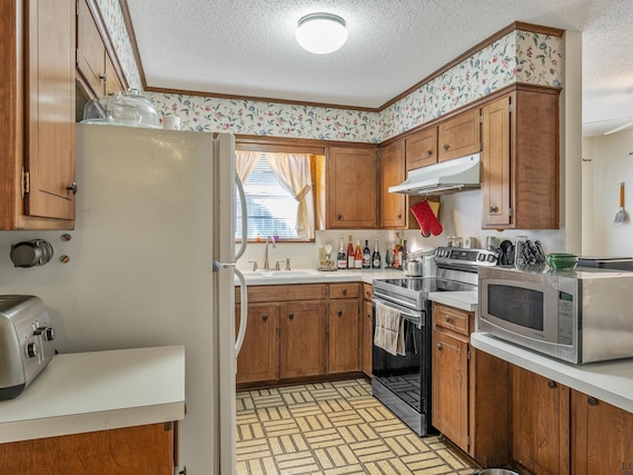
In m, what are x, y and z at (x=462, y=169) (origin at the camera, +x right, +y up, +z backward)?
(1.00, 0.47, -2.89)

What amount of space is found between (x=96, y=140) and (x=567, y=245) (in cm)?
253

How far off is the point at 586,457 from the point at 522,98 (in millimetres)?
1909

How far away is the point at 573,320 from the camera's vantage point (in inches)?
61.1

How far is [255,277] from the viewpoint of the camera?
11.6ft

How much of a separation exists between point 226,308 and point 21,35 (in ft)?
3.47

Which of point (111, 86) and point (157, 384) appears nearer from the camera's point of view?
point (157, 384)

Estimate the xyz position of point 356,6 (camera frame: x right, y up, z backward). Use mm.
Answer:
(217, 1249, -2292)

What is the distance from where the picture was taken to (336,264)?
434 centimetres

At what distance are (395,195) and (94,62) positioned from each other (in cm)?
270

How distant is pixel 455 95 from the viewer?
3.05 m

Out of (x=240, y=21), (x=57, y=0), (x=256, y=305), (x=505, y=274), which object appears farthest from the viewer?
(x=256, y=305)

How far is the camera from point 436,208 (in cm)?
368

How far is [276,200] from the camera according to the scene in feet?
14.0

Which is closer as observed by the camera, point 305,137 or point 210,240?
point 210,240

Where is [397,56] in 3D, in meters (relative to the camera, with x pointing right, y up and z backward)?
(0.57, 1.26, -2.95)

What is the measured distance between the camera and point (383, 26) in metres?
2.51

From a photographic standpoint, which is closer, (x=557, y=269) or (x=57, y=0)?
(x=57, y=0)

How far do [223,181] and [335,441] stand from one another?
185cm

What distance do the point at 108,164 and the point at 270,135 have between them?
256cm

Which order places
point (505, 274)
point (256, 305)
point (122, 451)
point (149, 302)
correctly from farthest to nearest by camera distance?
point (256, 305), point (505, 274), point (149, 302), point (122, 451)

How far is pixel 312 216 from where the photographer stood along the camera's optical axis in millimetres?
4300

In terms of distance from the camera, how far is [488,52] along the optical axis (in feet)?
8.87
